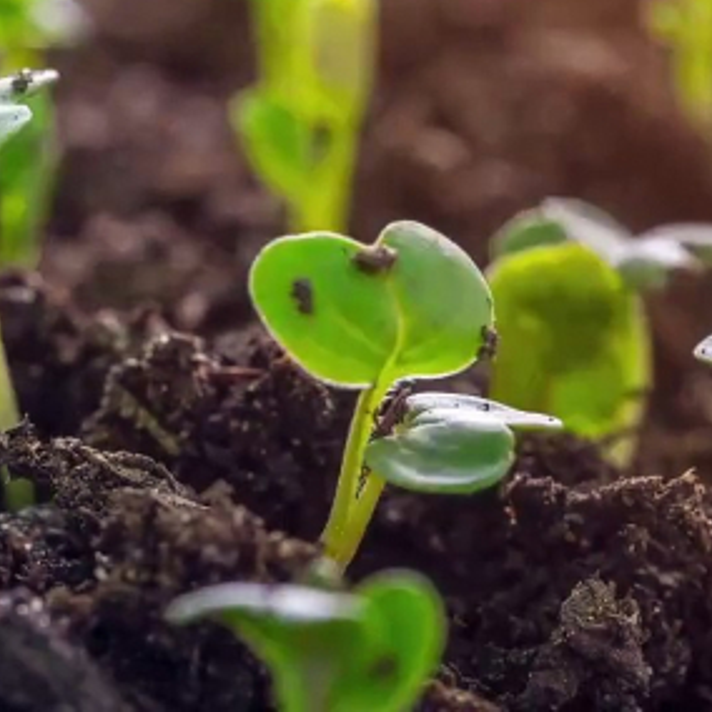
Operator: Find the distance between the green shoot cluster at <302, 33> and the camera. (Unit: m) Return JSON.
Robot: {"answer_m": 0.381}
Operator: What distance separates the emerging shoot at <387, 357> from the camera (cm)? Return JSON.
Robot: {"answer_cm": 27.3}
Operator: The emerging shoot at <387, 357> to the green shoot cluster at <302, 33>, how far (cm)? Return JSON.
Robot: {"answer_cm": 11.4}
